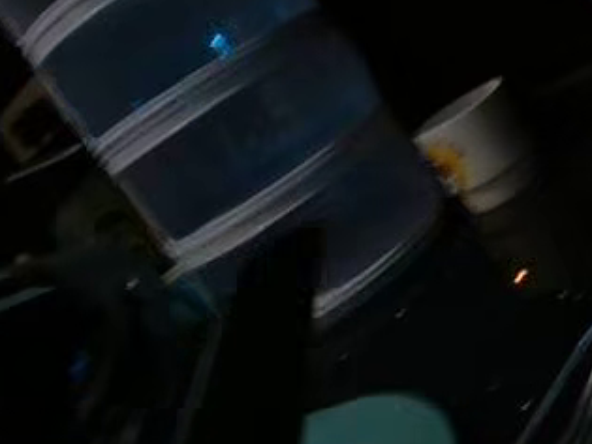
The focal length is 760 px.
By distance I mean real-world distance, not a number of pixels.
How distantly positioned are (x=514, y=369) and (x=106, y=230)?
0.59 metres

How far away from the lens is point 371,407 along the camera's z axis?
41.2 cm

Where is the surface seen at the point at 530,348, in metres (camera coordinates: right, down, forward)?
(0.119, 0.065, 0.380)

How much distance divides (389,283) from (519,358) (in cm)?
23.2

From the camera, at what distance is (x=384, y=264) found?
24.03 inches

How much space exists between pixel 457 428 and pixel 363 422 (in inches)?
2.24

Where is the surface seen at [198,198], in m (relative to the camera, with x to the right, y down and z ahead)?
(-0.076, -0.020, 0.614)

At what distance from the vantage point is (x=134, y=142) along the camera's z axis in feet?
1.94

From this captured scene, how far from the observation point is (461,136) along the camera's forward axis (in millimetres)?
571

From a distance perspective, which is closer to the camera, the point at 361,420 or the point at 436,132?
the point at 361,420

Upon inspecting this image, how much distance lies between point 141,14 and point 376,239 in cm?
25.2

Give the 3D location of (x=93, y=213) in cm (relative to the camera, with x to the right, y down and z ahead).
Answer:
(-21.8, -1.3, 87.0)

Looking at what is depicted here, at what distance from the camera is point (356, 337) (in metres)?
0.56

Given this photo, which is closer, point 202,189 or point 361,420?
point 361,420

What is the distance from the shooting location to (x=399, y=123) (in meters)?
0.64

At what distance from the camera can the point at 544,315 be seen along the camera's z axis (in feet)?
1.32

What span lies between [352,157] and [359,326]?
5.25 inches

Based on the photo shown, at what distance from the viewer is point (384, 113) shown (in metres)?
0.64

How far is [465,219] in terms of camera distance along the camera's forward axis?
618mm

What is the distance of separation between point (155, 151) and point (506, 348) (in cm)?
31.8
